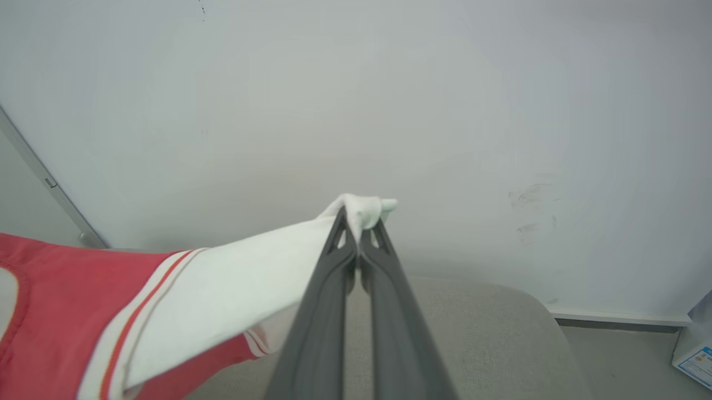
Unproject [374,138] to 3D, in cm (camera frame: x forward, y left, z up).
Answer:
(57.1, -4.2, 12.1)

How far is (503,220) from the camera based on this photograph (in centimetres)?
62.4

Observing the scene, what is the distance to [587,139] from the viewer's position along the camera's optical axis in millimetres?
497

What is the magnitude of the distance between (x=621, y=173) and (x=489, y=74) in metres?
0.342

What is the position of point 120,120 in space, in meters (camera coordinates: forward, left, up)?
(0.657, 0.585, 0.189)

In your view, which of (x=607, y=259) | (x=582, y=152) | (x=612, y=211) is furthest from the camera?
(x=607, y=259)

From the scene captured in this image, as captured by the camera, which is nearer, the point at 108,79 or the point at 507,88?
the point at 507,88

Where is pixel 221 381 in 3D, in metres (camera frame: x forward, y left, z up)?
(0.388, 0.197, -0.275)

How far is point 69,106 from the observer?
66.1 cm

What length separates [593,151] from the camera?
50.7 centimetres

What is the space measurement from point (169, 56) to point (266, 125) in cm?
23.6

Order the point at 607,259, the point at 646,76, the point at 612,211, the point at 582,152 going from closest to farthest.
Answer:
1. the point at 646,76
2. the point at 582,152
3. the point at 612,211
4. the point at 607,259

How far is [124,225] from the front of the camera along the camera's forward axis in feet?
2.931

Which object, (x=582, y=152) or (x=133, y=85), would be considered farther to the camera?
(x=133, y=85)

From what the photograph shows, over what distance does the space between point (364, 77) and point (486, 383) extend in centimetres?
53.8

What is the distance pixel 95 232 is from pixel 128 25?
0.816 meters

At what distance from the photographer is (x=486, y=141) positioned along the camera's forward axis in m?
0.534

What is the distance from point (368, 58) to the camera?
489 millimetres

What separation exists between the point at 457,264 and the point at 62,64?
1.088 meters

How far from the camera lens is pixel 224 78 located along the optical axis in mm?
555

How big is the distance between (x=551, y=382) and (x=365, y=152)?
1.649 ft

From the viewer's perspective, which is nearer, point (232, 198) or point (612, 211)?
point (612, 211)

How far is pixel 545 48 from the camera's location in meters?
0.434
